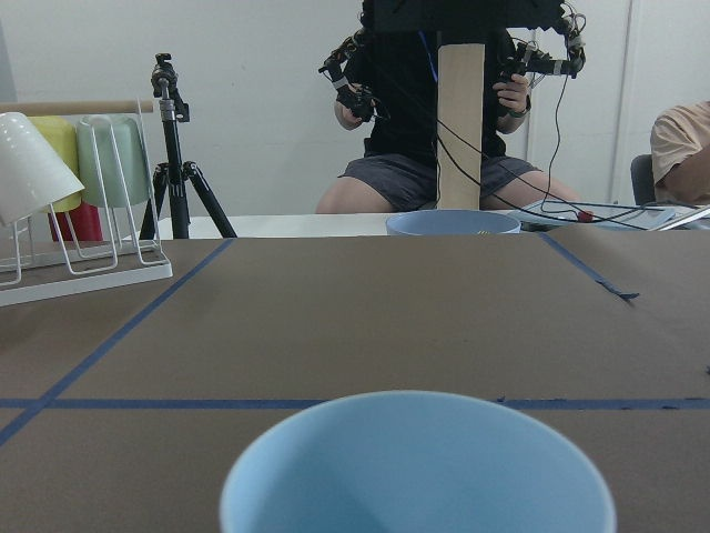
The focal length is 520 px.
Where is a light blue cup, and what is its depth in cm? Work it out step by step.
Position in the image: (433, 221)
Endpoints: (386, 224), (517, 219)
Size in pixels = √((517 − 386)² + (224 − 219)²) = 131 px
Physical size ≈ 19.6 cm
Depth = focal length × physical size / size in pixels = 520 × 19.6 / 131 = 77.8 cm
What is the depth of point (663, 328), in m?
0.374
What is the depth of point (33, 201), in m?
0.444
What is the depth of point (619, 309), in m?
0.411
